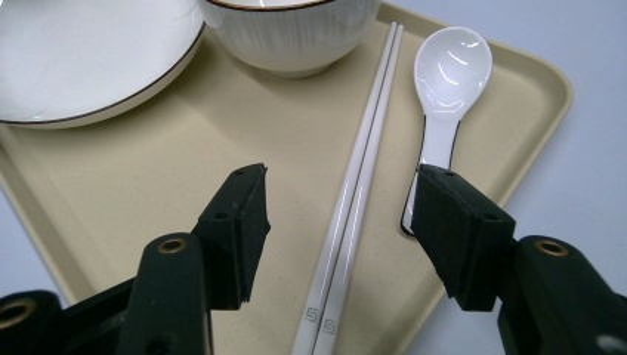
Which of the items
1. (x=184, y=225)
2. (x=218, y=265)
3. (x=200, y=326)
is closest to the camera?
(x=200, y=326)

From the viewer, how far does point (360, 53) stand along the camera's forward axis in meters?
0.26

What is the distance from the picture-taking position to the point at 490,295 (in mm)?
77

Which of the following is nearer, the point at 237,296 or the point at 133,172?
the point at 237,296

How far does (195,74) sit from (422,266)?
22.6 cm

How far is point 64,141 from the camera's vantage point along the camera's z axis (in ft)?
0.79

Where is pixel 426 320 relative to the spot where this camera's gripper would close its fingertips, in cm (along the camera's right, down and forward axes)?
(4.5, 5.8, 3.7)

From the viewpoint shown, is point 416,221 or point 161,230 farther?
point 161,230

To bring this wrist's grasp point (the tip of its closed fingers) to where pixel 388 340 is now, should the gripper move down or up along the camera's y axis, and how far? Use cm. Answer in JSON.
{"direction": "down", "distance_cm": 7.2}

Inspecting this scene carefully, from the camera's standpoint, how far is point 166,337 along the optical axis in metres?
0.05

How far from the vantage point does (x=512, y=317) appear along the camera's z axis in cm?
6.8

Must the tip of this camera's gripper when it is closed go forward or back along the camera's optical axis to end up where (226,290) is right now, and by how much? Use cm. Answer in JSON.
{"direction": "back", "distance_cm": 3.4}

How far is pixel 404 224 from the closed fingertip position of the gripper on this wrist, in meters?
0.08

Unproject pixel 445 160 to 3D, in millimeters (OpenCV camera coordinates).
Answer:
(79, -11, 189)

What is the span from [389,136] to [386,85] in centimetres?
4.2

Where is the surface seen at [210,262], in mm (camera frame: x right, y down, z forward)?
(-24, 20, 77)

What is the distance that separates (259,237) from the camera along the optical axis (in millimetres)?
96

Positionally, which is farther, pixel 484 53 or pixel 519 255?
pixel 484 53

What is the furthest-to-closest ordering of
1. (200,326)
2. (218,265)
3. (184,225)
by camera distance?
1. (184,225)
2. (218,265)
3. (200,326)

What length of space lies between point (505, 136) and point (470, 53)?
6.0 cm

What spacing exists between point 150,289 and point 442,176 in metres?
0.08

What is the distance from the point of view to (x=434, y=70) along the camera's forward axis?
0.719ft

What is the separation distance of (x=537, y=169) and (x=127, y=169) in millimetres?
265

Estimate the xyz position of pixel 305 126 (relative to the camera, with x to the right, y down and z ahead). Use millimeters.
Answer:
(-5, -37, 232)

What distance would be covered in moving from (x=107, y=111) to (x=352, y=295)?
20.1 centimetres

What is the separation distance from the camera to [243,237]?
0.08m

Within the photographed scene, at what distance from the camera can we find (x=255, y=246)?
0.298 feet
